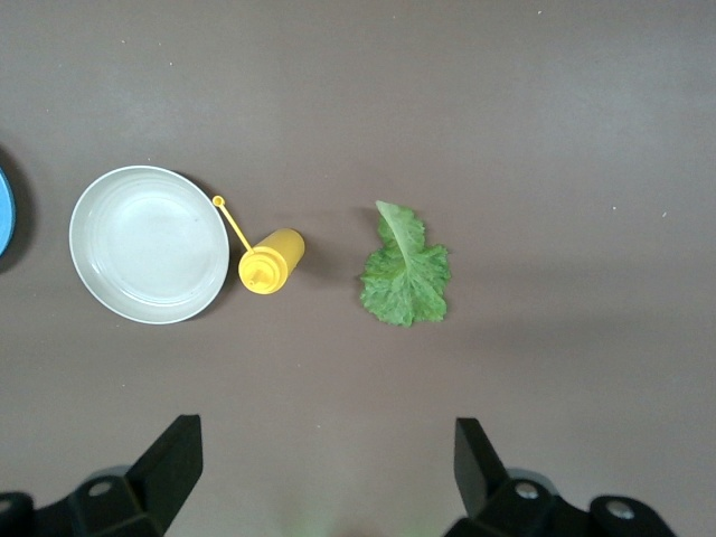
**Question:** Does the gap between the lens and the lettuce leaf seen at (404, 272) exceed 1000 millimetres?
Options: Yes | No
**Answer:** No

**Question:** Is distance camera to point (649, 307) smaller than 300 millimetres?
Options: No | Yes
**Answer:** No

**Question:** I want to know how far point (227, 242) is from the camera.
Options: 529 millimetres | 349 millimetres
**Answer:** 529 millimetres

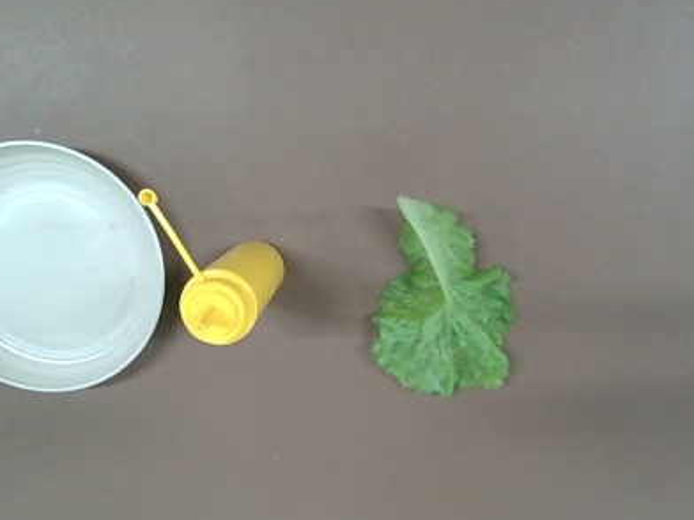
**Question:** Does the gap between the lens and the lettuce seen at (447, 310) exceed 1000 millimetres?
Options: No | Yes
**Answer:** No

**Question:** Is distance camera to point (87, 441) smaller than 800 millimetres?
Options: Yes | No
**Answer:** Yes

**Question:** I want to know how far point (333, 305) is from the camera.
Options: 558 millimetres | 262 millimetres
**Answer:** 558 millimetres

